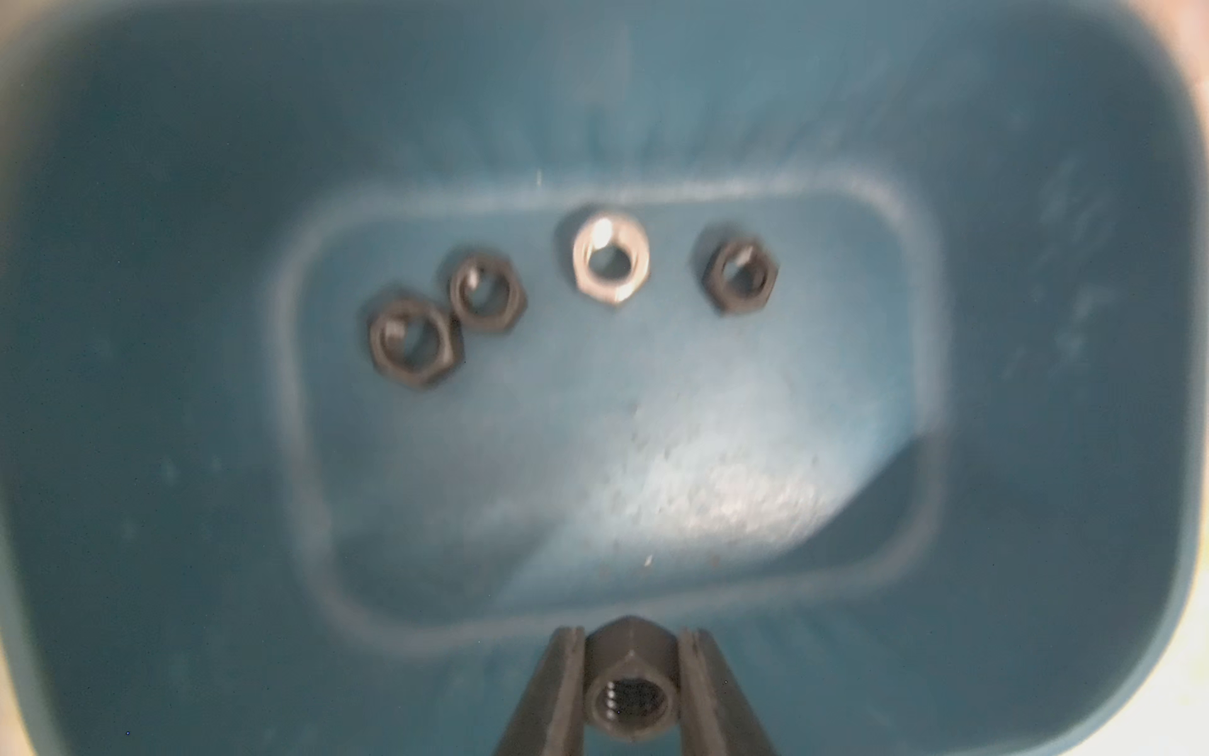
The lone dark nut at pixel (739, 273) is roughly 0.022 m across.
The distance separating the lone dark nut at pixel (739, 273) and the black nut at pixel (629, 699) is roughly 0.115 m.
In the real scene, the box at pixel (164, 229) and the silvery nut at pixel (611, 260) are separated by 0.110 m, point to point.
By my estimate, the silvery nut at pixel (611, 260) is 0.134 m from the camera.
